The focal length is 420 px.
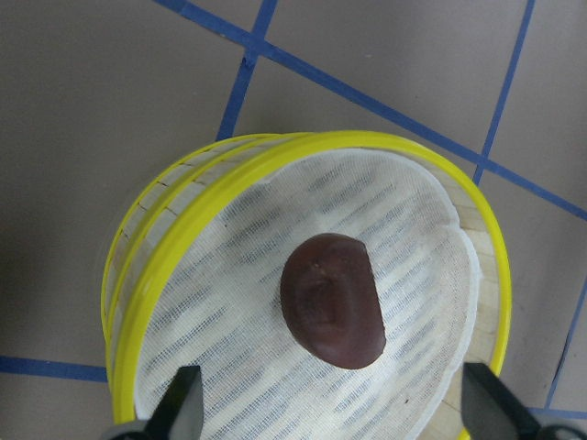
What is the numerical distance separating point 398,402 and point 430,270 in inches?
3.50

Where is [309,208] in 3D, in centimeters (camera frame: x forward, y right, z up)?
(22.2, 0.6, 0.6)

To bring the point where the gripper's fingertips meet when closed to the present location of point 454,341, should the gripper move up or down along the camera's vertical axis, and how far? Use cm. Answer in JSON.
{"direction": "down", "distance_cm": 2.3}

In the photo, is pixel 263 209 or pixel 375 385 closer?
pixel 263 209

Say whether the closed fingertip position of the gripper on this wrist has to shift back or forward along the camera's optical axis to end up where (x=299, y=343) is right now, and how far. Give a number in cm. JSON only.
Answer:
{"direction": "forward", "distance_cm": 6.1}

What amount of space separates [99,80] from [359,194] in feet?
0.547

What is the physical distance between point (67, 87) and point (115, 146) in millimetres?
41

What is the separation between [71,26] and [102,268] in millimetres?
143

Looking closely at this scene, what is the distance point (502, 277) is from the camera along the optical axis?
0.831 ft

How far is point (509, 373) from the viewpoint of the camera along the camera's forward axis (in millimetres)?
471

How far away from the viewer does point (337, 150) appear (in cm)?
20.0

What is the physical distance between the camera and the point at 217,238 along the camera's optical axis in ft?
0.665

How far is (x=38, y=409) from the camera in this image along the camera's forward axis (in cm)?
26.1

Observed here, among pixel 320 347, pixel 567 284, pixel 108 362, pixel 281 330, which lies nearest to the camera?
pixel 108 362

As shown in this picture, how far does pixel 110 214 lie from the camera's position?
26.4cm

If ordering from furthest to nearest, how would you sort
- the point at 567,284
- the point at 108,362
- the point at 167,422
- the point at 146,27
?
the point at 567,284
the point at 146,27
the point at 108,362
the point at 167,422

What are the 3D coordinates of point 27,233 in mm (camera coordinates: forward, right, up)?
(246, -157, -8)

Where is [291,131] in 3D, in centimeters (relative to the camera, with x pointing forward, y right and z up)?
(31.1, -0.5, 6.4)

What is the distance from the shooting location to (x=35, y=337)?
0.836ft

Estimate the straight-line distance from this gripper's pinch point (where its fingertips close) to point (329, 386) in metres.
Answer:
0.101

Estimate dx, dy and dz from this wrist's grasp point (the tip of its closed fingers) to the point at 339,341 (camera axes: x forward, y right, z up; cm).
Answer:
(5.1, 0.9, -0.2)

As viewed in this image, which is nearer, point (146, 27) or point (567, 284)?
point (146, 27)

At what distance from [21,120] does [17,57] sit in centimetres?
3.4

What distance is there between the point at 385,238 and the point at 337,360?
0.078 m

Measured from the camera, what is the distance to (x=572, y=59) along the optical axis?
1.444ft

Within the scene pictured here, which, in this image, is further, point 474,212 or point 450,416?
point 450,416

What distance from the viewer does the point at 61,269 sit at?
0.841 ft
